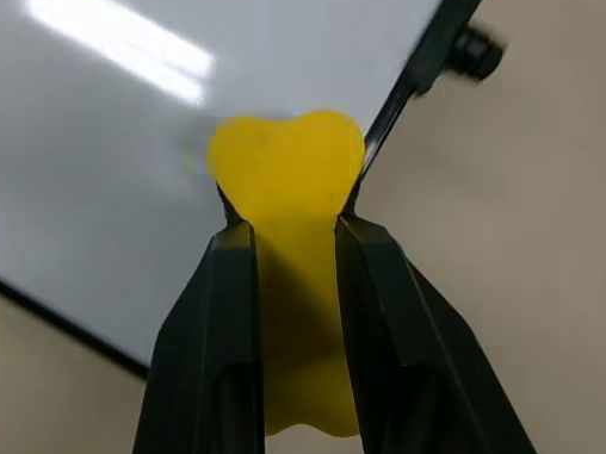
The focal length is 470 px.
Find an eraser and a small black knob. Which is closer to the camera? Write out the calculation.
Eraser: at (285, 172), depth ~ 9.8 cm
Small black knob: at (472, 53), depth ~ 12.2 cm
Compare the depths: 9.8 < 12.2
Closer: eraser
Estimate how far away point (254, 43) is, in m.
0.133
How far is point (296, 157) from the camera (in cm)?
9.9
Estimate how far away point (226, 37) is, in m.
0.133
